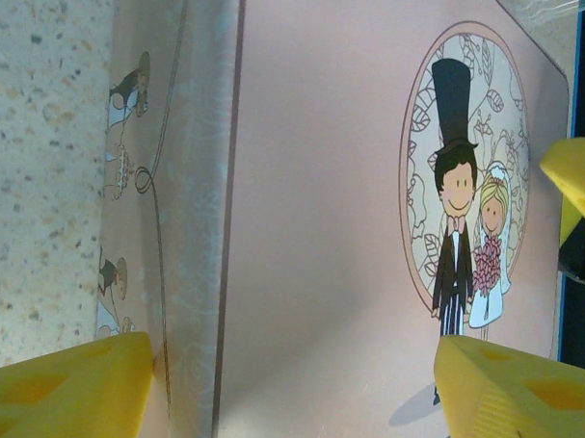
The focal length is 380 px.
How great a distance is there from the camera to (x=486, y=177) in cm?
15.2

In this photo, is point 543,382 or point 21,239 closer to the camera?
point 543,382

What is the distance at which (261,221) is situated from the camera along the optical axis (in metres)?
0.078

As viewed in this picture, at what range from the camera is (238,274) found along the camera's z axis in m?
0.075

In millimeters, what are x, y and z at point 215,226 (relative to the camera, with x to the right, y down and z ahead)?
(-15, 1, 72)

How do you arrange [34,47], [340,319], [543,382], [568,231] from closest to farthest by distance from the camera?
[543,382]
[340,319]
[34,47]
[568,231]

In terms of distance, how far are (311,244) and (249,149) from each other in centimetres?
2.7

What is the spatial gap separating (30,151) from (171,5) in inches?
2.80

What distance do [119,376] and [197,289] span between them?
25mm

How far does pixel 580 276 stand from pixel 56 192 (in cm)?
29.3

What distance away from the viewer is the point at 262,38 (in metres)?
0.076

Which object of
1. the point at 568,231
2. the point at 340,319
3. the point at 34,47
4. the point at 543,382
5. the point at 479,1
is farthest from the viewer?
the point at 568,231

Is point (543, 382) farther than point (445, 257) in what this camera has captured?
No

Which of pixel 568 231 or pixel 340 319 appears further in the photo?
pixel 568 231

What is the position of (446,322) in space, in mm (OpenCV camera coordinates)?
(56, 38, 136)

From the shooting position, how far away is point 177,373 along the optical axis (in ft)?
0.258

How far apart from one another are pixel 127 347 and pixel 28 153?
0.264ft

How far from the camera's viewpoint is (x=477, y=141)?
0.475 feet

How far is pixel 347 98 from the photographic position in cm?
9.4

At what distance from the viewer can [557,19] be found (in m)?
0.488

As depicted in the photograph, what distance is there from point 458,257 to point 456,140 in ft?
0.140

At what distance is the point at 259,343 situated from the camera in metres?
0.080

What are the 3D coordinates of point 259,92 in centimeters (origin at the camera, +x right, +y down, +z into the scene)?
(-0.7, -2.6, 7.6)
